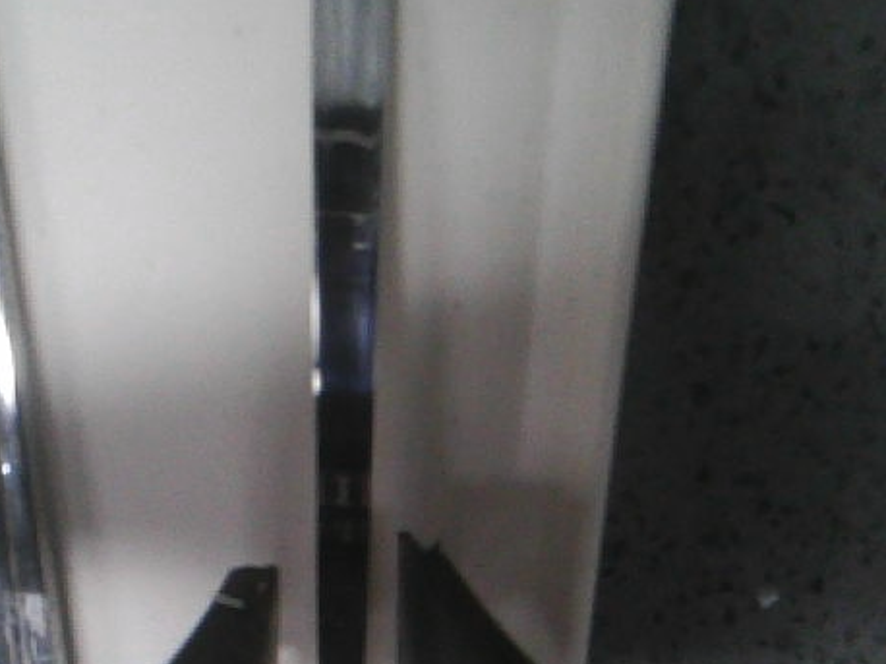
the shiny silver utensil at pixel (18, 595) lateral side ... Left
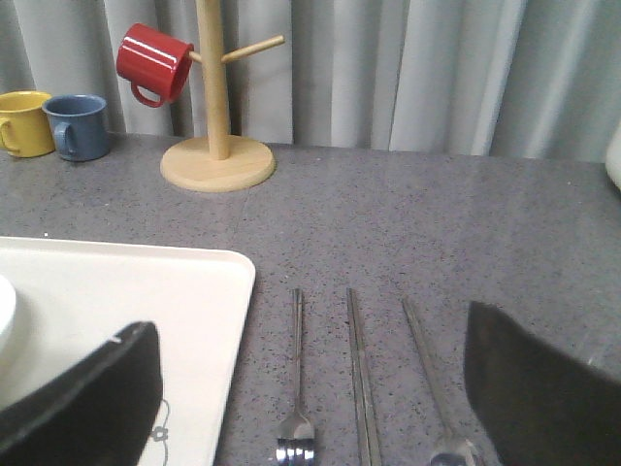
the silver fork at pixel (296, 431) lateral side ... Left
